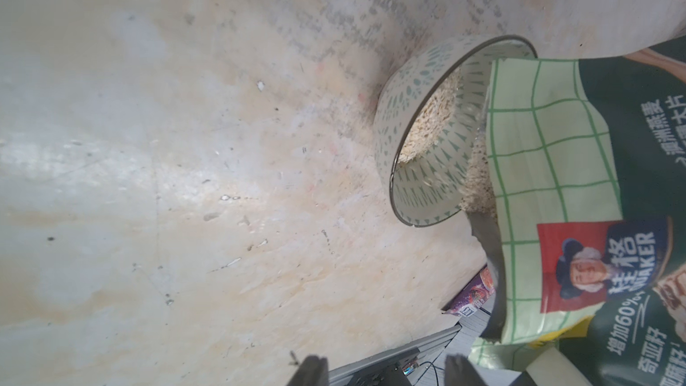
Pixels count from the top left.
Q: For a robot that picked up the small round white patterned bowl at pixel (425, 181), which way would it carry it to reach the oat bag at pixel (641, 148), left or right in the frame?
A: Right.
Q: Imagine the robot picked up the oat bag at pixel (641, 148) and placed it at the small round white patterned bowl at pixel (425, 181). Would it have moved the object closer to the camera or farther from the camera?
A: Farther.
